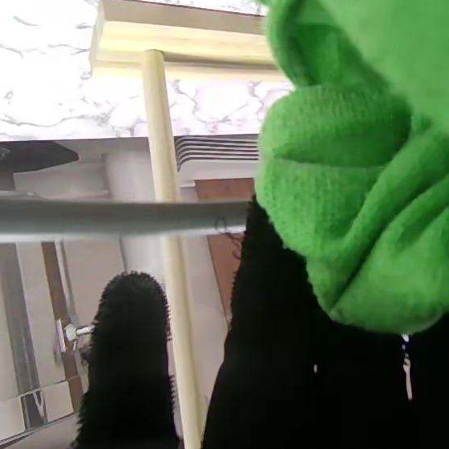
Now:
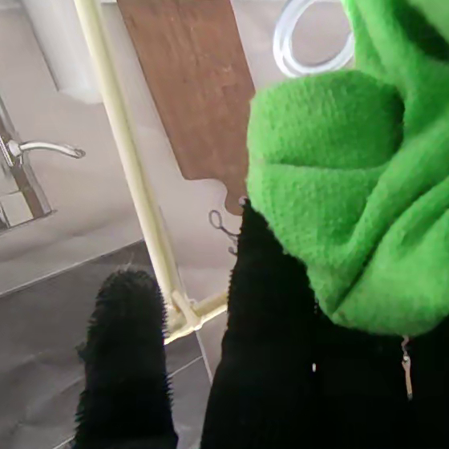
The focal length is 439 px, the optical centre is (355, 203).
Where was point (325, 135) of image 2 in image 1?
moved
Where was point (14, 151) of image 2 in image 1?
[70, 335]
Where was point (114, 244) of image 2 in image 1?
hidden
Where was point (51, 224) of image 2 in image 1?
hidden
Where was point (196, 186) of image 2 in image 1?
hidden
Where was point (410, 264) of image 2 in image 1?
moved
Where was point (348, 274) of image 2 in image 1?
moved
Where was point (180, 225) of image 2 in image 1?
hidden
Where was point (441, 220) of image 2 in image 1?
moved
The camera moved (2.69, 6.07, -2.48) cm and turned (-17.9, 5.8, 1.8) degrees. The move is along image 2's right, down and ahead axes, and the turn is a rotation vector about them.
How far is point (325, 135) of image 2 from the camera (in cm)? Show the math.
In image 1: it moved, so can't triangulate
Estimated depth: about 8.5 cm
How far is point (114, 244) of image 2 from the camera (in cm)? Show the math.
In image 1: hidden, so can't triangulate
Estimated depth: about 50.7 cm
